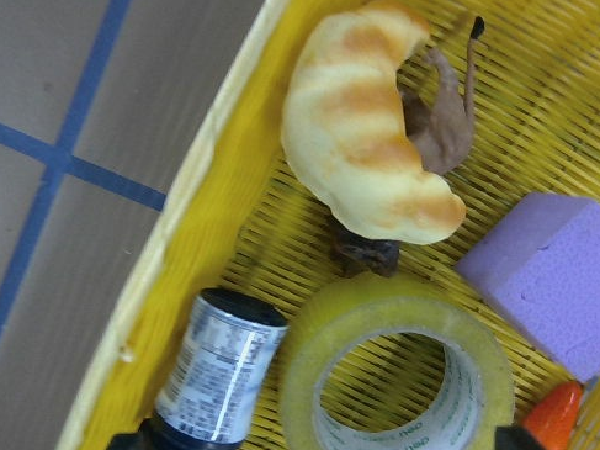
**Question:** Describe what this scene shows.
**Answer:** A yellow woven container holds an assortment of items, including a croissant-shaped object, a purple block, a roll of tape, a labelled bottle and something small and orange-red. Outside it is a greyish-brown surface marked with crossing blue lines.

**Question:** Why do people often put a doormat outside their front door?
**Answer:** So that visitors can wipe dirt and moisture off their shoes before coming inside.

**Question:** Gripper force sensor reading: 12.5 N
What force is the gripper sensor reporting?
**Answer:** 12.5 N

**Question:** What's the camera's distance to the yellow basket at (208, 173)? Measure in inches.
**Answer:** 9.4 inches

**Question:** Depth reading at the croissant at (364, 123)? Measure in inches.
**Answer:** 9.1 inches

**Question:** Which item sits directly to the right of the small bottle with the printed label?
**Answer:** A roll of clear, yellowish tape is right next to the bottle.

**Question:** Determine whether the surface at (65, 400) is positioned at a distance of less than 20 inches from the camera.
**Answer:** yes

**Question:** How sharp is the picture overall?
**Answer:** It is slightly soft and grainy, but the main objects are still easy to make out.

